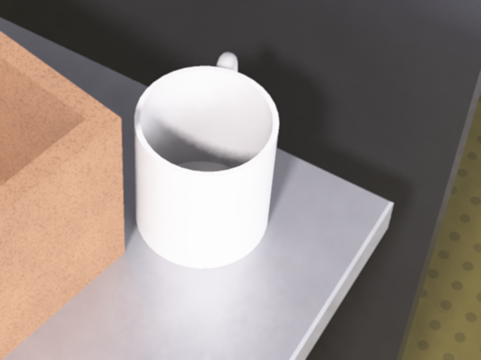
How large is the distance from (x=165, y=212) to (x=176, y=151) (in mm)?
71

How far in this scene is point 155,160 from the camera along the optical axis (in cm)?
70.5

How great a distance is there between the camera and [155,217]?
74.5cm

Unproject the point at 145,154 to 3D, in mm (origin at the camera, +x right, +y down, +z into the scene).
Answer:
(-51, -14, 711)

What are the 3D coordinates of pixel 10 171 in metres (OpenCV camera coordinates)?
(-0.134, -0.005, 0.779)

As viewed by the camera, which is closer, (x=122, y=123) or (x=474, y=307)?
(x=122, y=123)

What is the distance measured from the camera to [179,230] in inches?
29.18

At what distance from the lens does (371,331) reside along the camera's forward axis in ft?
3.56

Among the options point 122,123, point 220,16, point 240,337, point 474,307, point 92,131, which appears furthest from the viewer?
point 474,307

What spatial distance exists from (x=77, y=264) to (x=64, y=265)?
1.4 centimetres

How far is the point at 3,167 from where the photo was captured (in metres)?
0.78

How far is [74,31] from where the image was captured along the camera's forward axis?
1005mm

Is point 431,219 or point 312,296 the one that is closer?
point 312,296

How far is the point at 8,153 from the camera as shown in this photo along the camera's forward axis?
0.77 m

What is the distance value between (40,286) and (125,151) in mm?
134

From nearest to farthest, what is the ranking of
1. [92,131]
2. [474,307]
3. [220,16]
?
[92,131] → [220,16] → [474,307]

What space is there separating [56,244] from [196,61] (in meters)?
0.29

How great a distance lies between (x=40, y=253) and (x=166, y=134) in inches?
4.88

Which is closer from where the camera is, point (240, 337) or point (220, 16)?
point (240, 337)

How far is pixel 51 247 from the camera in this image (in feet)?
2.28

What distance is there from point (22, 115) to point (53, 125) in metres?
0.03

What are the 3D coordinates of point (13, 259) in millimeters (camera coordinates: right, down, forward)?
(-114, 40, 670)

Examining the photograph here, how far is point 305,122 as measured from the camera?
939mm
